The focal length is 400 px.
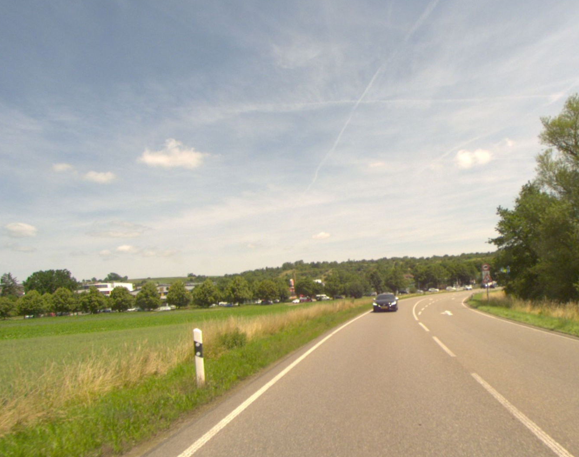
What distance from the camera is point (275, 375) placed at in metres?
8.13

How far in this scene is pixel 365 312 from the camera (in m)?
30.2

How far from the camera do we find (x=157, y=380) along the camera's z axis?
766 cm

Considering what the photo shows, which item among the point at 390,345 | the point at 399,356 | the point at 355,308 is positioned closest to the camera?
the point at 399,356

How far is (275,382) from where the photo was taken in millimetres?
7401

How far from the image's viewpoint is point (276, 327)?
1475cm

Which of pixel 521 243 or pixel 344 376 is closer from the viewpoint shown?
pixel 344 376

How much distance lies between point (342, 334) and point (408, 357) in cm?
630

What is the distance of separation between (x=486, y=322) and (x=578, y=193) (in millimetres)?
15617

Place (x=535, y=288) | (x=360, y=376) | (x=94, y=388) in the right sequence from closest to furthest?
(x=94, y=388)
(x=360, y=376)
(x=535, y=288)

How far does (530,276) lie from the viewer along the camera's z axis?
125 feet

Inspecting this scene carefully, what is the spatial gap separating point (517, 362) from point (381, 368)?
307cm

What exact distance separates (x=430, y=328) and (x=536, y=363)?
8.59 m

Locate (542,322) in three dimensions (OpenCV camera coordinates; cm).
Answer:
(1035, 371, 1413)

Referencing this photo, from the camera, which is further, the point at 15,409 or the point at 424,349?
the point at 424,349

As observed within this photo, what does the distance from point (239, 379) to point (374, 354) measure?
4052 mm

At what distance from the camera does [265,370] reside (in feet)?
28.0

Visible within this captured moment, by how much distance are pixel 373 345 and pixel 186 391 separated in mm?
6734

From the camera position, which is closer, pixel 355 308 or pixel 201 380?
pixel 201 380

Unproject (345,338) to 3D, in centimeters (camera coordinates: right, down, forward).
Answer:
(209, 399, 1400)

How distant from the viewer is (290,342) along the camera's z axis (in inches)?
516

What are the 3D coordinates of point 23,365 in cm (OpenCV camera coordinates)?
(-748, 411, 1287)

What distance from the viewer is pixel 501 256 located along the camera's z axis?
3926 cm
